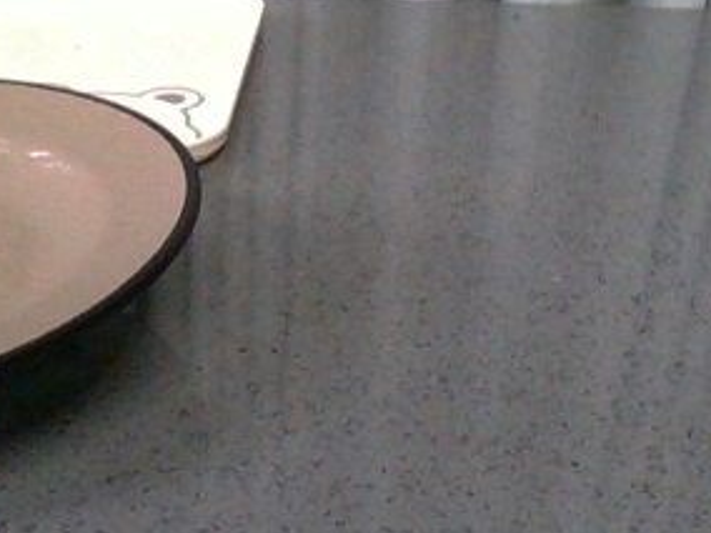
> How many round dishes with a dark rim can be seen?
There is one round dish with a dark rim.
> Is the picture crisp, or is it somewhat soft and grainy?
Somewhat soft and grainy
> How much farther off is the spot at pixel <479, 36> than the spot seen at <542, 299>?
0.282 meters
> Would you say the spot at pixel <416, 131> is behind the spot at pixel <18, 336>, depth-wise, from the camera's view? Yes or no?
yes
> From this vantage point, how far off is the spot at pixel <246, 279>?
0.364 meters
> Is the spot at pixel <434, 83> in front of the spot at pixel <491, 341>, as seen from the camera? Yes or no?
no
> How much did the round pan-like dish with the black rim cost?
Can't tell from the photo
